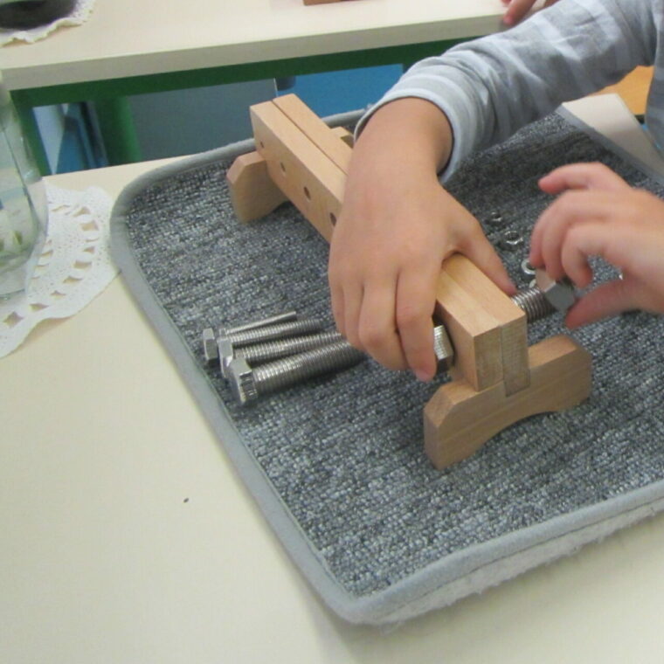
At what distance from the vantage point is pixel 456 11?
894 mm

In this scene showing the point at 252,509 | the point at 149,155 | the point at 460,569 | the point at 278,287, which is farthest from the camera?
the point at 149,155

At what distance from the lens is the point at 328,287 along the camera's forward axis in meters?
0.59

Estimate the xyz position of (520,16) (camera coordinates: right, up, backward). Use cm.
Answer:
(22, 37, -88)

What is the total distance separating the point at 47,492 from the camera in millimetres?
457

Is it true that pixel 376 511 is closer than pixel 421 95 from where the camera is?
Yes

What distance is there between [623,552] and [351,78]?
166 centimetres

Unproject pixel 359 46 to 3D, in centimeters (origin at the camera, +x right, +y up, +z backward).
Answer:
(3, 33, -87)

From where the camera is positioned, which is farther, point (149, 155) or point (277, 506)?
point (149, 155)

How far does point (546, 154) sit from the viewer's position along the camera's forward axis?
2.32 feet

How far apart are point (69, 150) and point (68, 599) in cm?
148

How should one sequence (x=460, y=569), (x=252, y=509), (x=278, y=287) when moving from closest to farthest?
(x=460, y=569) → (x=252, y=509) → (x=278, y=287)

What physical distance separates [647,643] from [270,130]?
18.4 inches

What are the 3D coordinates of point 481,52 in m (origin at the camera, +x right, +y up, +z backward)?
(0.13, 0.25, -0.68)

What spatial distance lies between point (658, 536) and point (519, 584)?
0.27ft

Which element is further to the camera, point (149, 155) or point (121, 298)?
point (149, 155)

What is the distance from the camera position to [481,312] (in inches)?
17.0

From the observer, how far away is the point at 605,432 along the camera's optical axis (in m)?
0.45

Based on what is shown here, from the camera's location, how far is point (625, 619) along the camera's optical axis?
370mm

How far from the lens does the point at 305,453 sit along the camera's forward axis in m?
0.46

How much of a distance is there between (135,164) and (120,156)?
610 mm

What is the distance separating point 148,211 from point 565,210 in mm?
375

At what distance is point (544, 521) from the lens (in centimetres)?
40
